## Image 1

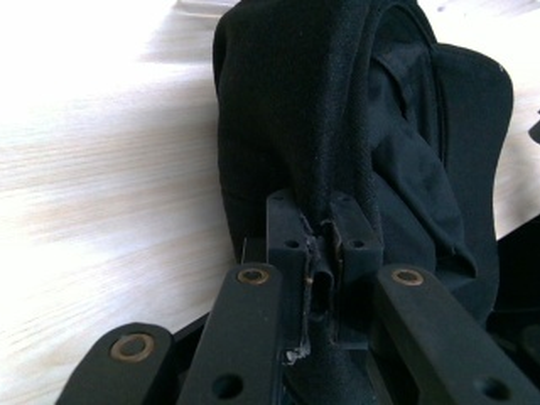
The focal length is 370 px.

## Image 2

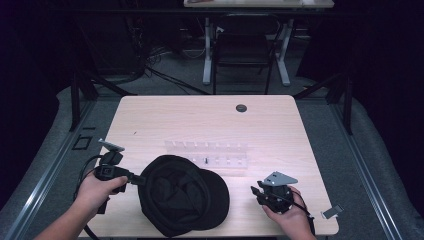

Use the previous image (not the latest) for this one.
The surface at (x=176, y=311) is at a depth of 7.7 in.
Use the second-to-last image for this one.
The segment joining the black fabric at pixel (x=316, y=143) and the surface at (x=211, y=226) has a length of 4.7 in.
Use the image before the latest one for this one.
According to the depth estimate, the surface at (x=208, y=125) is 8.0 in from the camera.
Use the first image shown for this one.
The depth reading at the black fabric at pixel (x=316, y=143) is 3.9 in.
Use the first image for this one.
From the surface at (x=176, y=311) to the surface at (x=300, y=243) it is 5.3 in.
